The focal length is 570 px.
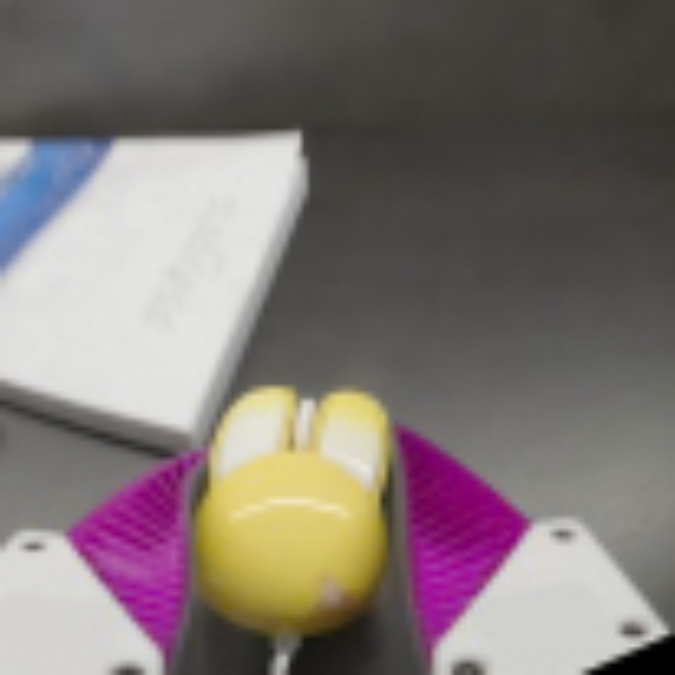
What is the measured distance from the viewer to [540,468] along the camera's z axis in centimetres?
23.6

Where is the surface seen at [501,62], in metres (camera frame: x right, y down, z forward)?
(0.139, -0.217, 0.416)

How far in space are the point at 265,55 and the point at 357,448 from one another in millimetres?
346

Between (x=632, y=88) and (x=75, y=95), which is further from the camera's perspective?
(x=632, y=88)

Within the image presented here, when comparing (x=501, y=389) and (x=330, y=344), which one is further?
(x=330, y=344)

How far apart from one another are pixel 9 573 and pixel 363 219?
313 mm

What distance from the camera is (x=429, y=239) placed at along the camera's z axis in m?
0.352

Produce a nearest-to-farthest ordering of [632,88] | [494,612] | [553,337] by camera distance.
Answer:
[494,612] → [553,337] → [632,88]

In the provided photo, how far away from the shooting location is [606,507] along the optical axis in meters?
0.220

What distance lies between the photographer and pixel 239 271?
288 mm

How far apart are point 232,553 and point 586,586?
85 millimetres

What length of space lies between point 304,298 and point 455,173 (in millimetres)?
171

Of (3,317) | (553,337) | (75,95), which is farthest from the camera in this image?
(75,95)

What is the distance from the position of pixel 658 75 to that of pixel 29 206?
0.532 m

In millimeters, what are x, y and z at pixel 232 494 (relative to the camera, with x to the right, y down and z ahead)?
(-26, 41, 143)

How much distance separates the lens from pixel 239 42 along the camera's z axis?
39.2 cm

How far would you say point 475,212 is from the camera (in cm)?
37.3

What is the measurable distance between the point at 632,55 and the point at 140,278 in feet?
1.445

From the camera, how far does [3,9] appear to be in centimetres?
34.6

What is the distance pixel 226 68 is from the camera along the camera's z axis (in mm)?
406

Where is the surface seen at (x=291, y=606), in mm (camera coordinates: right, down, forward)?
(-10, 69, 133)

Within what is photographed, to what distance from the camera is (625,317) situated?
301 millimetres

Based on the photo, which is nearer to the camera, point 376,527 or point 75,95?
point 376,527
